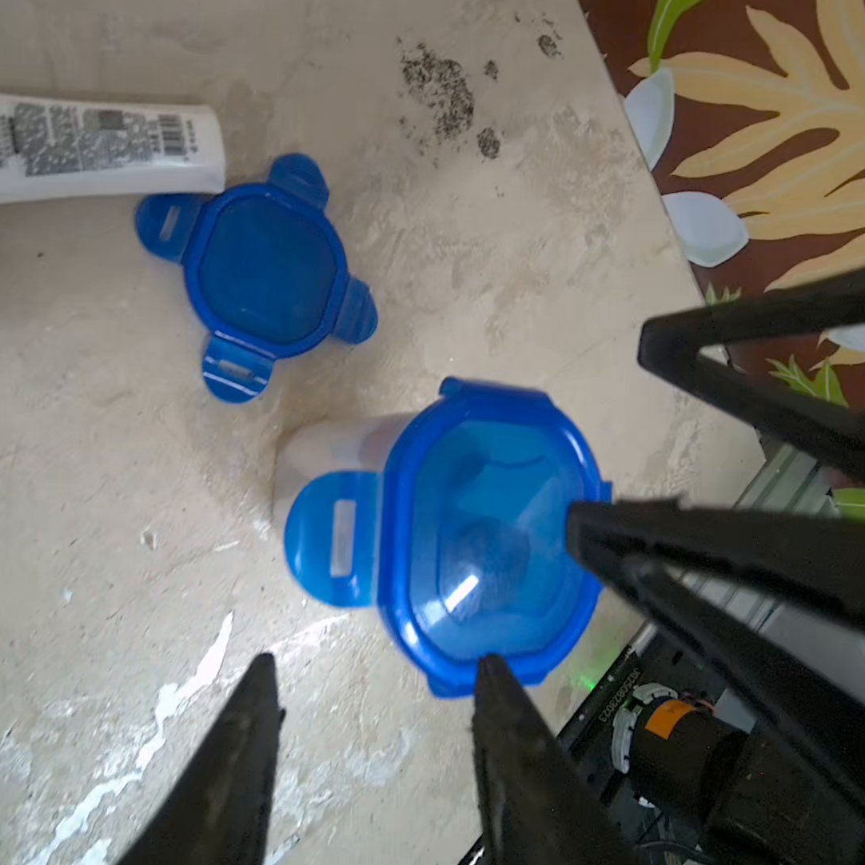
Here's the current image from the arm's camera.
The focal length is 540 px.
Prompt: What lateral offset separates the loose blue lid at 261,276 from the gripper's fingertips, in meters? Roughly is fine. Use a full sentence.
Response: In the left-right direction, the loose blue lid at 261,276 is displaced from the claw by 0.06 meters to the left.

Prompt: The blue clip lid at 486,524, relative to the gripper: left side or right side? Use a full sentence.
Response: With the gripper as reference, the blue clip lid at 486,524 sits to the right.

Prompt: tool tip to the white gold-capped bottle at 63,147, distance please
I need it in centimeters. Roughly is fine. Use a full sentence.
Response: The straight-line distance between the gripper tips and the white gold-capped bottle at 63,147 is 23 centimeters.

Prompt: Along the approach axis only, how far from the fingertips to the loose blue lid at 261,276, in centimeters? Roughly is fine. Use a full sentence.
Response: Projected onto the approach axis, the distance from the fingertips to the loose blue lid at 261,276 comes to 21 centimeters.

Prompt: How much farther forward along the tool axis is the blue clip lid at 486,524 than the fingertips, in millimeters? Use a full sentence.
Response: Counting only the direction the gripper points, the blue clip lid at 486,524 is ahead of the jaw tips by 60 millimeters.

